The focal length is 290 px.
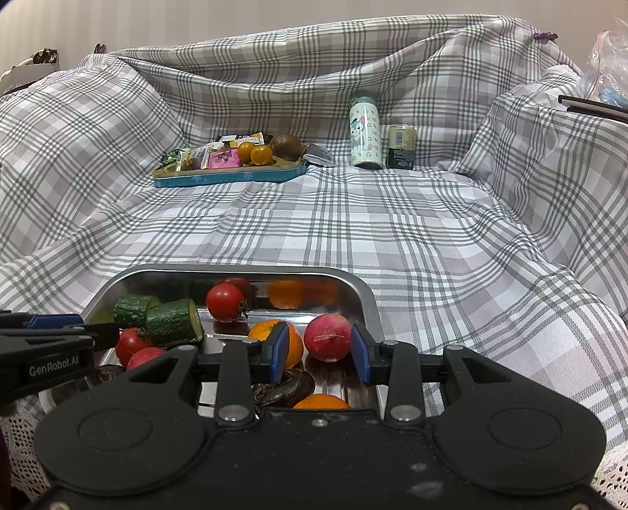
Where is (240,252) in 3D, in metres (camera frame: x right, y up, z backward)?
(-0.087, 0.005, -0.305)

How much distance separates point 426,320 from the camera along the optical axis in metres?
0.232

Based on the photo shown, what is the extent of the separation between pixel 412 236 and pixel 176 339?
271 millimetres

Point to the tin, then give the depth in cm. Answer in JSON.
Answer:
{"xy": [231, 177], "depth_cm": 48.2}

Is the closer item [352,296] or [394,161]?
[352,296]

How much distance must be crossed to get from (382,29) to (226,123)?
427 millimetres

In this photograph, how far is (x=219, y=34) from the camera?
522 millimetres

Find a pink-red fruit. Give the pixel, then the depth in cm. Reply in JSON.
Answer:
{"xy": [327, 336], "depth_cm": 19.7}

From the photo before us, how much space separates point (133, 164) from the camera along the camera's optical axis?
49.2 centimetres

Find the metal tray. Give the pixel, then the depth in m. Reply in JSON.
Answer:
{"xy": [366, 297], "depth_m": 0.232}

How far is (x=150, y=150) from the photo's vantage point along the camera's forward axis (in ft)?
1.778

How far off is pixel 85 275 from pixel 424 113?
656 mm

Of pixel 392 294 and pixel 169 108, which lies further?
pixel 169 108

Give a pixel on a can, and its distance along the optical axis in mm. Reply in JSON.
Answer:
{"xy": [400, 148], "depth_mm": 554}

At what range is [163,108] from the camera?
577 mm

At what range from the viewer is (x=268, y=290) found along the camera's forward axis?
0.254 metres

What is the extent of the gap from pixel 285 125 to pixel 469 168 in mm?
426

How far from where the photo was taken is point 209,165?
48.9cm

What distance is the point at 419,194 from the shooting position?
45.3 centimetres

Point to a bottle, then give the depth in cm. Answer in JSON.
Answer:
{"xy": [366, 133], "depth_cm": 55.0}

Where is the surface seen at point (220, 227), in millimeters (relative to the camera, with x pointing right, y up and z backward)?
(-127, 37, -349)

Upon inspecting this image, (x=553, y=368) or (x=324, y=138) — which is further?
(x=324, y=138)

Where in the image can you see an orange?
[292,341]
